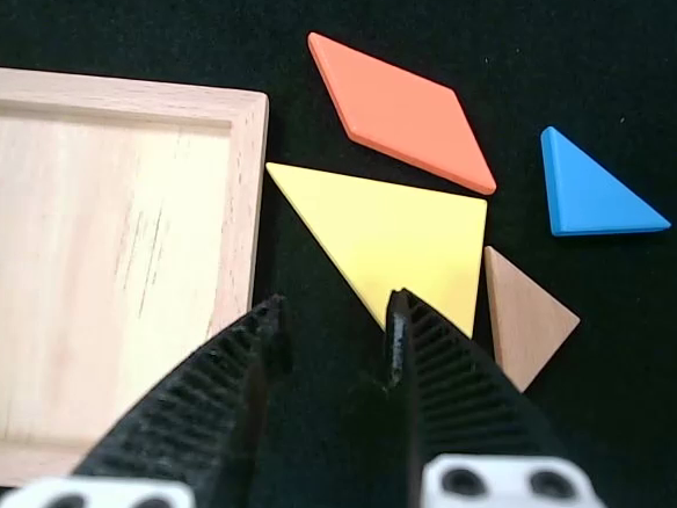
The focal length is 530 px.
Q: Along the viewing direction, how far away is the small blue triangle at x=594, y=187? Report lengths in cm. Answer in a sentence.
A: The z-distance from the camera to the small blue triangle at x=594, y=187 is 16.3 centimeters.
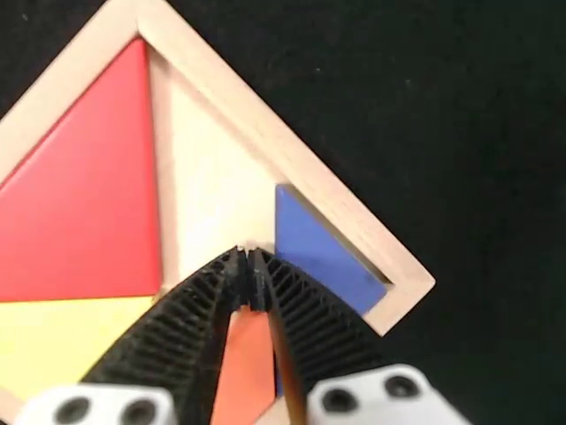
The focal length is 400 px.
Q: Along the viewing direction, how far away is the yellow triangle at x=62, y=346? Report lengths in cm. Answer in a sentence.
A: The z-distance from the camera to the yellow triangle at x=62, y=346 is 12.2 centimeters.
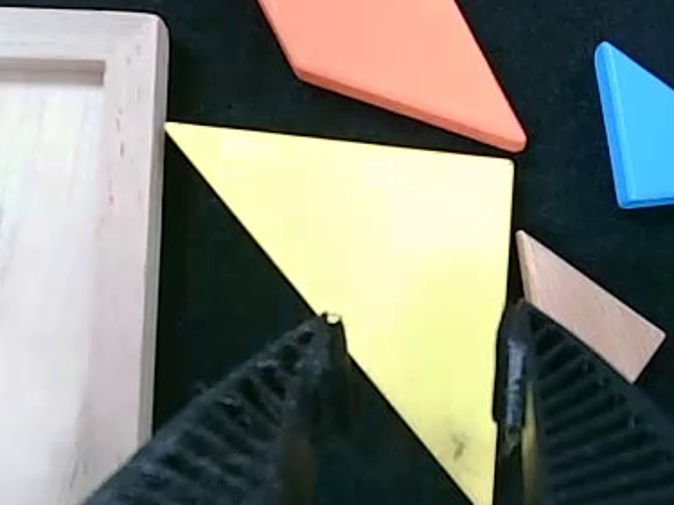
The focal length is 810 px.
Q: Along the viewing direction, how far away is the large yellow triangle at x=389, y=254? Report lengths in cm. Answer in a sentence.
A: The z-distance from the camera to the large yellow triangle at x=389, y=254 is 15.9 centimeters.
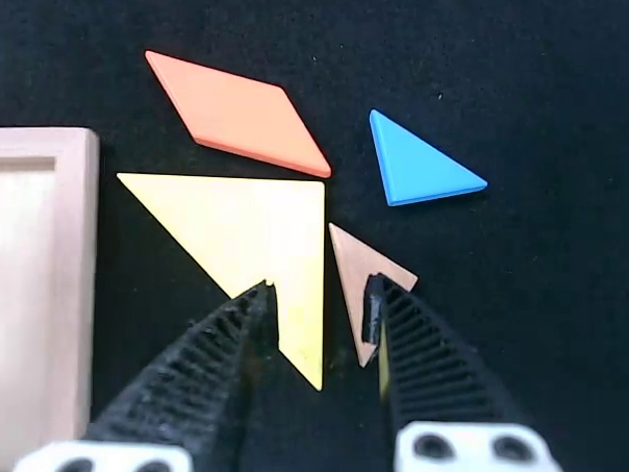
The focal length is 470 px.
Q: Along the viewing direction, how far away is the light blue triangle at x=421, y=166? Report lengths in cm. Answer in a sentence.
A: The z-distance from the camera to the light blue triangle at x=421, y=166 is 16.3 centimeters.
